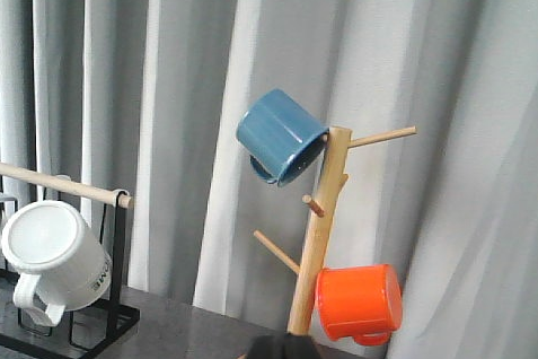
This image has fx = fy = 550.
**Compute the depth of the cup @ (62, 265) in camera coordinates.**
0.519 m.

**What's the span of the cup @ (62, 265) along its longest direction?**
0.115 m.

